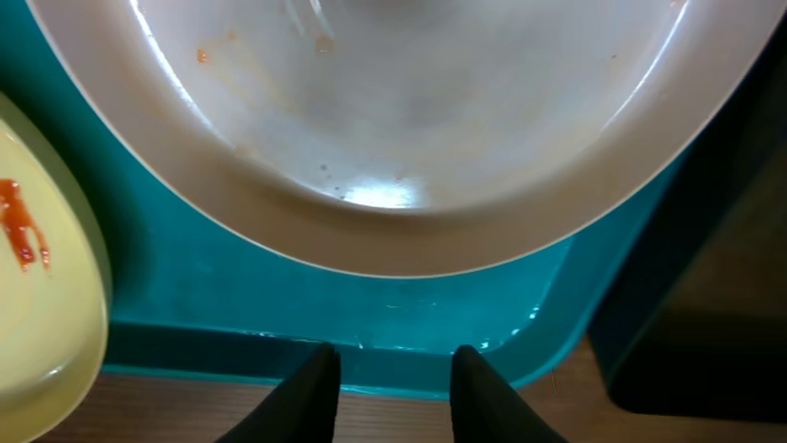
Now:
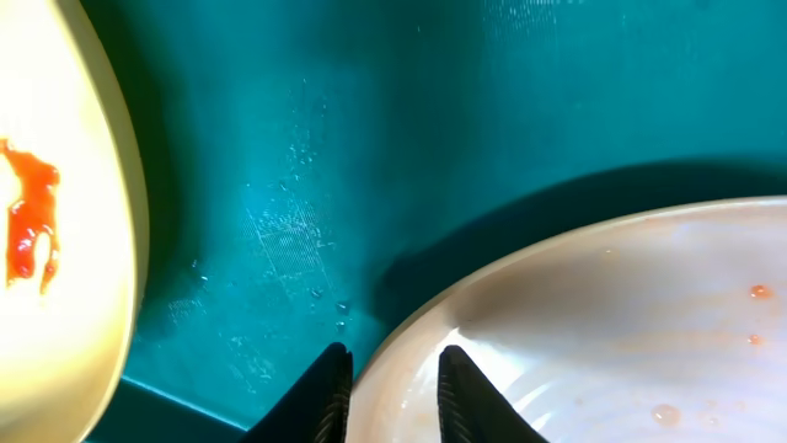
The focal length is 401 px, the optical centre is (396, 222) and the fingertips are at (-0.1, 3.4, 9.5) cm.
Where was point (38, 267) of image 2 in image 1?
[36, 252]
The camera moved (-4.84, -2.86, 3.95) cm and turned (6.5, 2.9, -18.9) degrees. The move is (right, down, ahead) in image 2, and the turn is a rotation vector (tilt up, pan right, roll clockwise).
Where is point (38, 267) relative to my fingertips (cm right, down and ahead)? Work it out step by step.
In image 1: (36, 252)
Lens distortion: small
Corrected for the turn = (36, 252) rotated by (-6.5, -2.9, 18.9) degrees = (1, 172)
Parallax in y = 172 - 267 = -95 px
Pixels from centre = 172 - 222 = -50 px
Depth = (focal length * move down - pixels from centre * move ahead) / parallax = (401 * (-2.86) - (-50) * 3.95) / (-95) = (-1146.86 - (-197.5)) / (-95) = -949.36 / (-95) = 10.0 cm
Right of the camera ~ -9.1 cm
Down from the camera ~ 1.1 cm
Offset = (right, down, depth) - fingertips = (-9.1, 1.1, 10.0) - (-0.1, 3.4, 9.5) = (-9.0, -2.3, 0.5) cm
If I closed now, would that point be between the fingertips? no
